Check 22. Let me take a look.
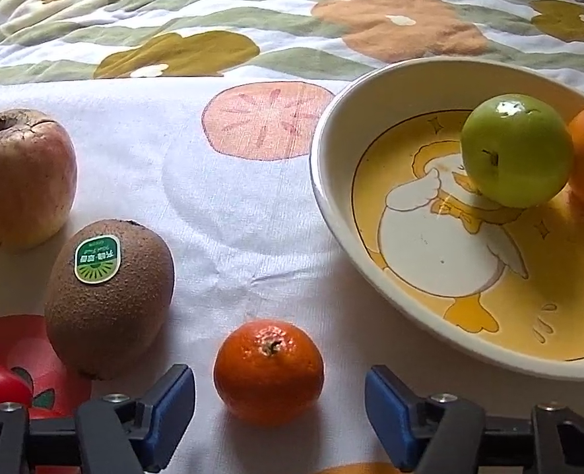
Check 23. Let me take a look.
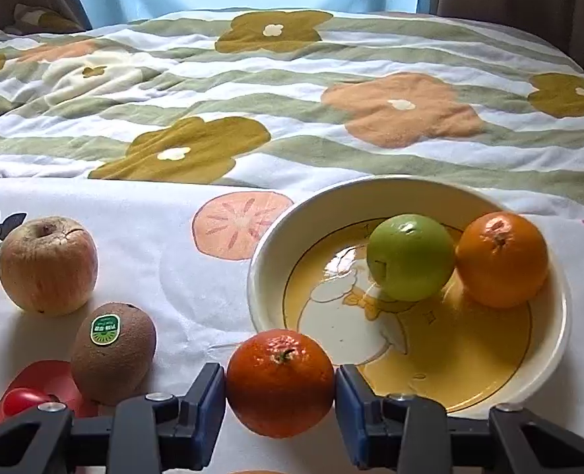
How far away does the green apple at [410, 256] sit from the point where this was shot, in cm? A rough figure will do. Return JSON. {"answer_cm": 28}
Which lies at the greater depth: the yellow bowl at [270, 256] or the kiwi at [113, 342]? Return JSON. {"answer": "yellow bowl"}
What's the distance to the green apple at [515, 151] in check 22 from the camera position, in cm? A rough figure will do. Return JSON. {"answer_cm": 20}
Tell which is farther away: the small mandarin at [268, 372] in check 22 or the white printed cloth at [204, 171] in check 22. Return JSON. {"answer": "white printed cloth"}
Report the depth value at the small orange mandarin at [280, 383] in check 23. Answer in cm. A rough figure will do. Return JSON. {"answer_cm": 13}
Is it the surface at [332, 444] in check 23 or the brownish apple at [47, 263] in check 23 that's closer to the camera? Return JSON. {"answer": "surface at [332, 444] in check 23"}
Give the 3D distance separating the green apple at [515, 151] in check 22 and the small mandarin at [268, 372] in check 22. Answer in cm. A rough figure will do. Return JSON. {"answer_cm": 14}
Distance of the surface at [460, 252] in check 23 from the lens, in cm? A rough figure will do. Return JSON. {"answer_cm": 29}
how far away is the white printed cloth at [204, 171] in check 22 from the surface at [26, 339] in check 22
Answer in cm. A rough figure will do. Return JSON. {"answer_cm": 12}
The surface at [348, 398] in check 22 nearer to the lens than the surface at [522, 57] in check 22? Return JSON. {"answer": true}
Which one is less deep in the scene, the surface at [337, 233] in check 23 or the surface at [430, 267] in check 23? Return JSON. {"answer": "surface at [430, 267] in check 23"}
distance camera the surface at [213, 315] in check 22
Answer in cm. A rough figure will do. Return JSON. {"answer_cm": 20}
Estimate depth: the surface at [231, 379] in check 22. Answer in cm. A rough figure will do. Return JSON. {"answer_cm": 15}
